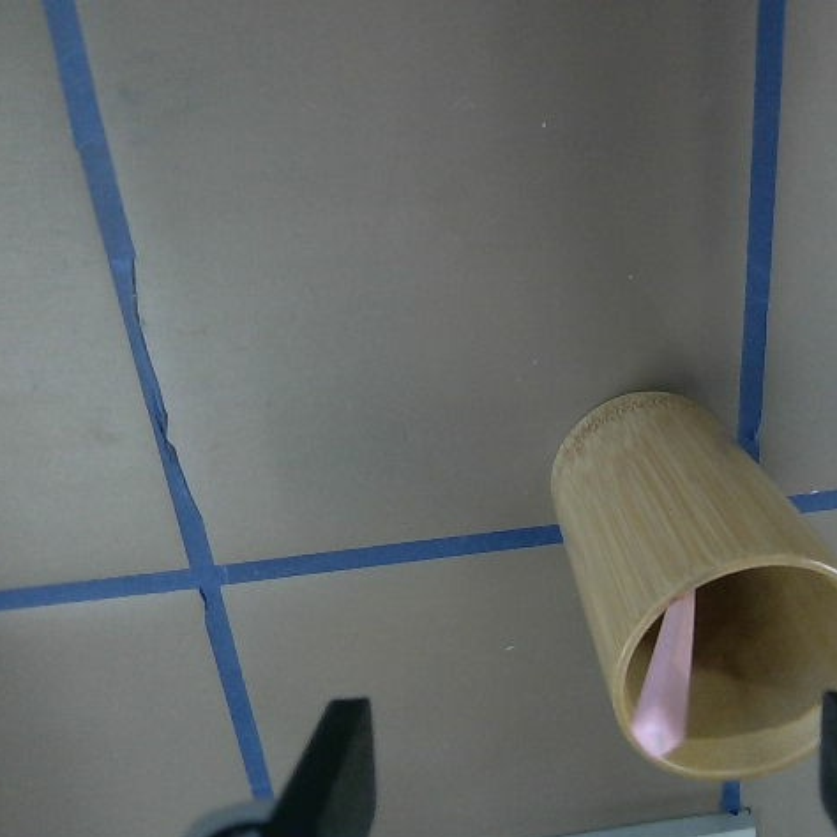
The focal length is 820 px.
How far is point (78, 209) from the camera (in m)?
0.286
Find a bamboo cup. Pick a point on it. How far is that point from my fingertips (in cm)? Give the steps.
Where the fingertips would meet: at (593, 725), depth ≈ 16.0 cm
Bamboo cup: at (666, 511), depth ≈ 25.8 cm
Ahead = object depth - fingertip depth = 25.8 - 16.0 = 9.8 cm
Right of the fingertips ≈ 3.0 cm
Down from the fingertips ≈ -3.1 cm
Total distance = sqrt(ahead^2 + right^2 + down^2) = sqrt(9.8^2 + 3.0^2 + (-3.1)^2) = 10.7 cm
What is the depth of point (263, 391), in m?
0.320
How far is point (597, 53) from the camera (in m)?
0.285
